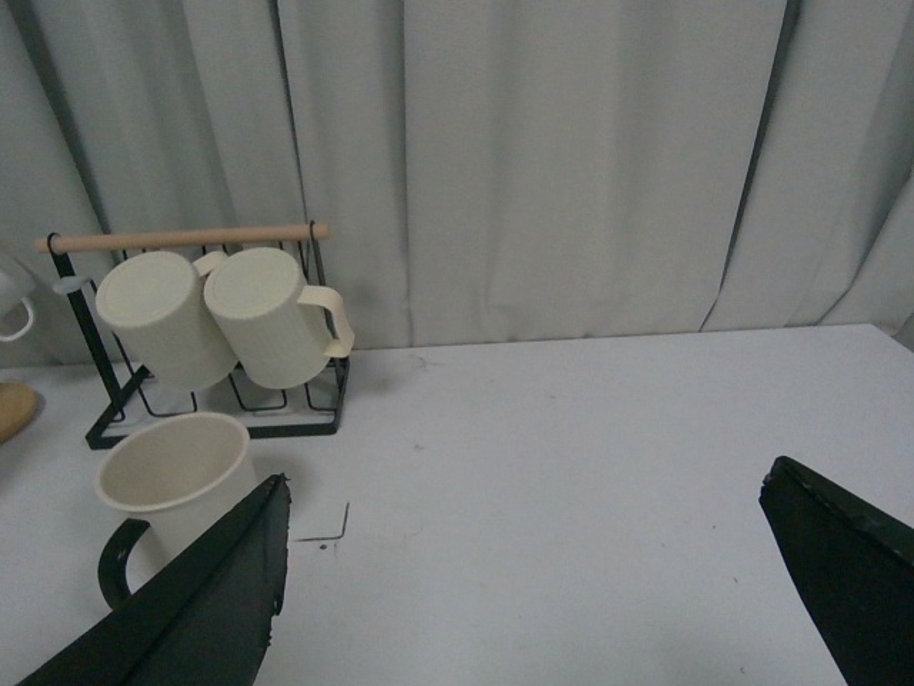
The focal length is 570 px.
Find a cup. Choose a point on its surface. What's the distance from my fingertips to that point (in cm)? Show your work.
Where the fingertips would meet: at (502, 477), depth ~ 10.0 cm
Cup: at (262, 300), depth ~ 42.2 cm
Ahead = object depth - fingertip depth = 42.2 - 10.0 = 32.2 cm
Right of the fingertips ~ -15.3 cm
Down from the fingertips ~ -5.9 cm
Distance = sqrt(ahead**2 + right**2 + down**2) = sqrt(32.2**2 + (-15.3)**2 + (-5.9)**2) = 36.1 cm
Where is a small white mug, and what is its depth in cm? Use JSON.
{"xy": [179, 472], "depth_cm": 41.7}
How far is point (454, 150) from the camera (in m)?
0.507
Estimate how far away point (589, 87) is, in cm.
48.8
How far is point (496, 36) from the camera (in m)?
0.458
